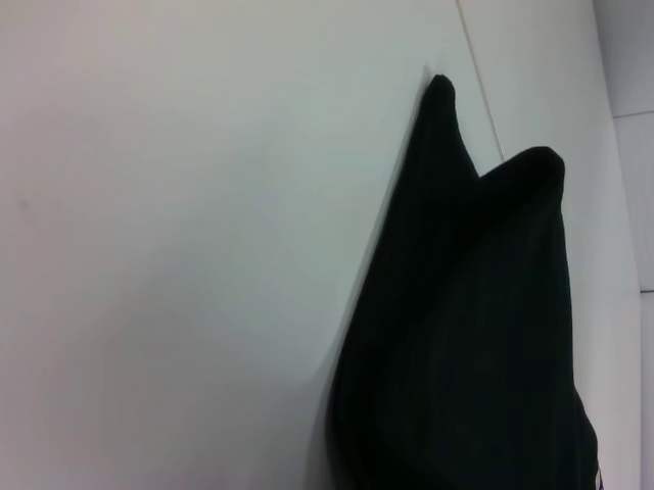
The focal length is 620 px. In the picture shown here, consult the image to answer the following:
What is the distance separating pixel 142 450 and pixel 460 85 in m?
0.25

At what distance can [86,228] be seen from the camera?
11.5cm

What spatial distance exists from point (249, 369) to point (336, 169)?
0.07 meters

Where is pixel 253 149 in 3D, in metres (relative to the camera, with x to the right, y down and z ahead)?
(-0.017, -0.026, 0.161)

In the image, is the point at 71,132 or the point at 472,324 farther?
the point at 472,324

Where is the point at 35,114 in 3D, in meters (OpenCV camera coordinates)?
(-0.049, -0.023, 0.108)

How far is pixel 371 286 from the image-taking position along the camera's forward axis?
0.689 ft

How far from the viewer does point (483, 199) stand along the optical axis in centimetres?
26.9

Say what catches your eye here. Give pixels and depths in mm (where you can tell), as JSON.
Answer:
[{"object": "black shirt", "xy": [470, 337]}, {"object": "pale bench", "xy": [153, 255], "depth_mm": 128}]

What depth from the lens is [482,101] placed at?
35.2 cm

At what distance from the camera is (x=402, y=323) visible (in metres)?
0.22

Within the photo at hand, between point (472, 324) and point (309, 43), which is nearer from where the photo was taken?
point (309, 43)

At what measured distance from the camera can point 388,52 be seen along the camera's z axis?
242 millimetres

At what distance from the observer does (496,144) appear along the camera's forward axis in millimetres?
369

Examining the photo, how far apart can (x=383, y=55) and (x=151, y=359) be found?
0.518ft

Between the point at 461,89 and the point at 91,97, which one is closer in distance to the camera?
the point at 91,97

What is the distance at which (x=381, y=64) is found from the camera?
236mm

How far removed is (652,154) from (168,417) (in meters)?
1.00
